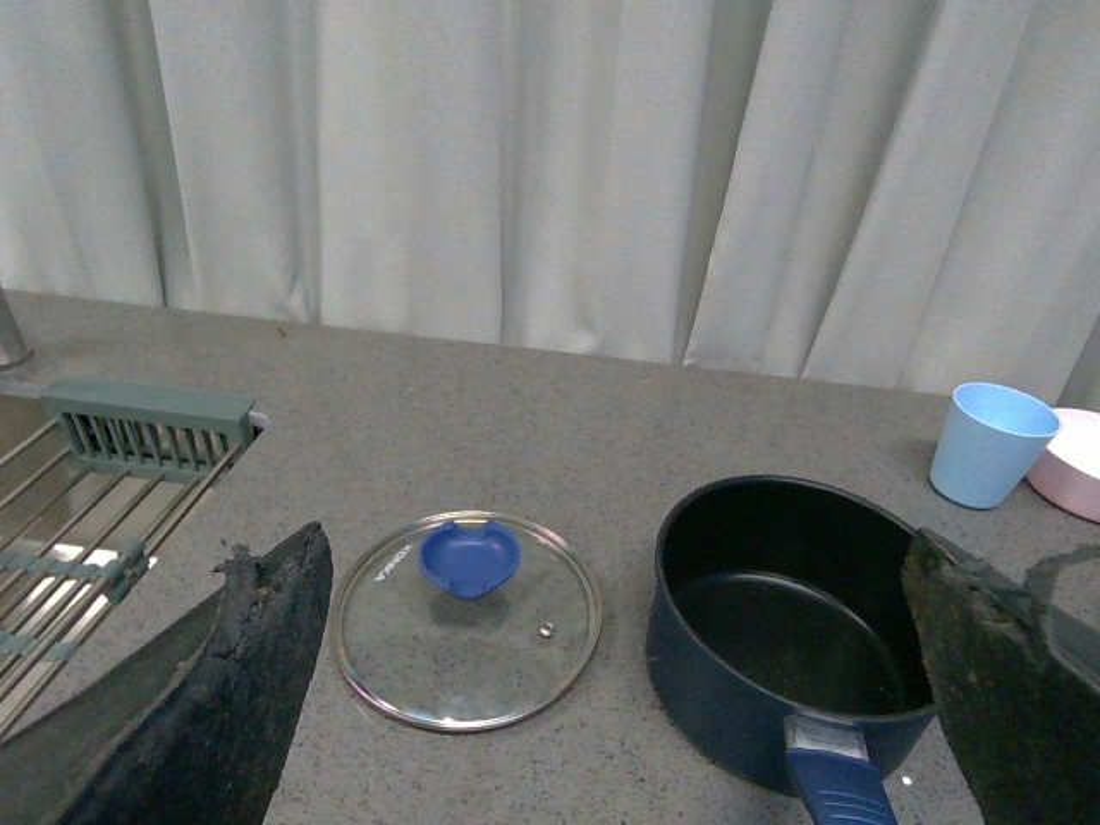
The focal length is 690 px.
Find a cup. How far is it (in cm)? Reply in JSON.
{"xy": [999, 428], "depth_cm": 51.2}
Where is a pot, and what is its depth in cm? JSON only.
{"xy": [784, 648], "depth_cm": 42.4}
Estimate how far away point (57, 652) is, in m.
0.439
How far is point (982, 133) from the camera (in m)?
0.569
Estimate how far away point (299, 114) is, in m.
0.654
